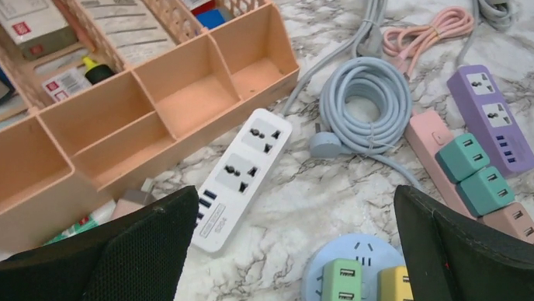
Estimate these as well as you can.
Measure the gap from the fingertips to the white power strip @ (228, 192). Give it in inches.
about 7.7 inches
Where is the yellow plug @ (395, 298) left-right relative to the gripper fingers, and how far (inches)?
3.0 inches to the right
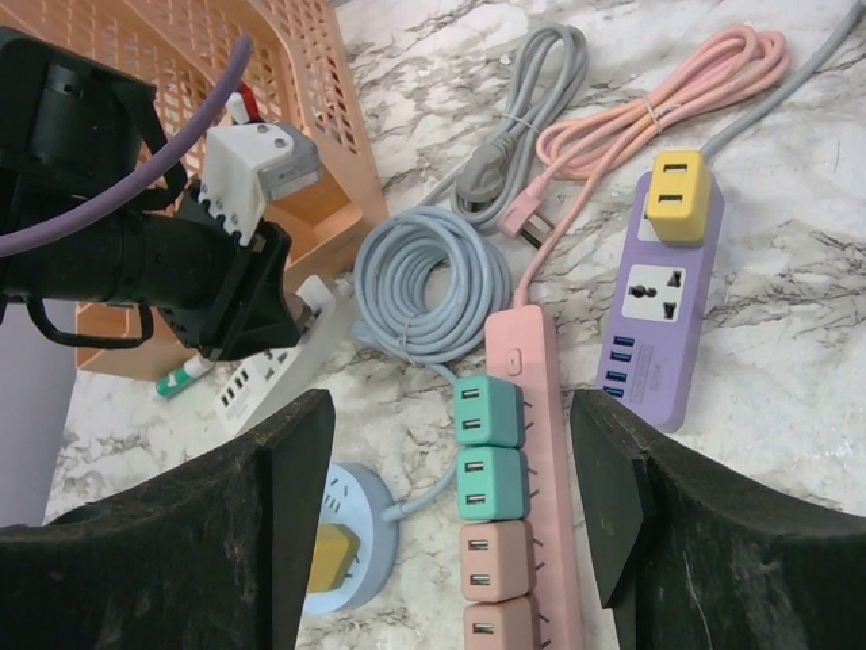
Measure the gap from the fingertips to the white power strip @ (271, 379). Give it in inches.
about 15.4 inches
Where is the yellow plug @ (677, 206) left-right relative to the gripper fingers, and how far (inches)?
4.4 inches to the right
